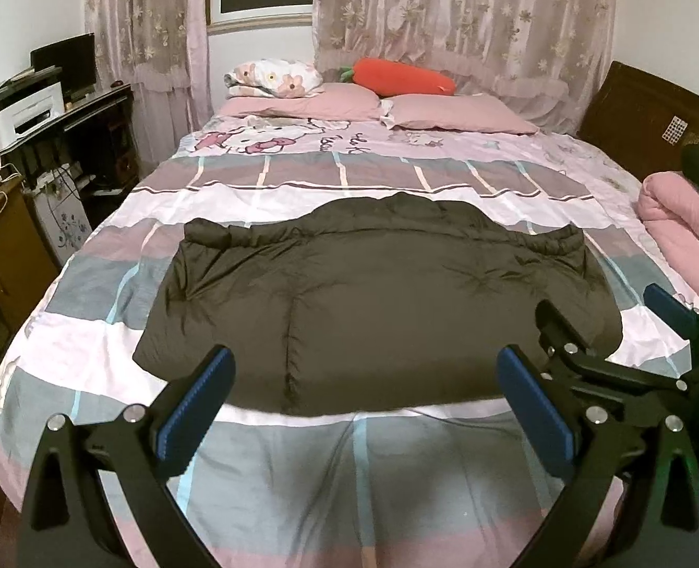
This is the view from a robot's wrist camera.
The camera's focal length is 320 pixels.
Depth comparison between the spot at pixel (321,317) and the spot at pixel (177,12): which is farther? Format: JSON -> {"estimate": "spot at pixel (177,12)"}
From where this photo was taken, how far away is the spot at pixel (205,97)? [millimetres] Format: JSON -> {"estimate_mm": 1324}
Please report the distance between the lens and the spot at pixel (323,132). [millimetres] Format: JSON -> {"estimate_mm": 991}
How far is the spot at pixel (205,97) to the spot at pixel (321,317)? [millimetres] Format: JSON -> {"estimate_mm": 1581}
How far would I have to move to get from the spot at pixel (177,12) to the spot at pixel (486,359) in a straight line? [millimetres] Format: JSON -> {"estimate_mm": 1778}
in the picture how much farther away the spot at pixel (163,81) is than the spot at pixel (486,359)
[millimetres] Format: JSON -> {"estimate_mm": 829}
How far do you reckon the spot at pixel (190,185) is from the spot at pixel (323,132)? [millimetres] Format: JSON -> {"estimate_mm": 501}
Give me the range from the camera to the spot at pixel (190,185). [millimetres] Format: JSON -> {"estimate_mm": 699}
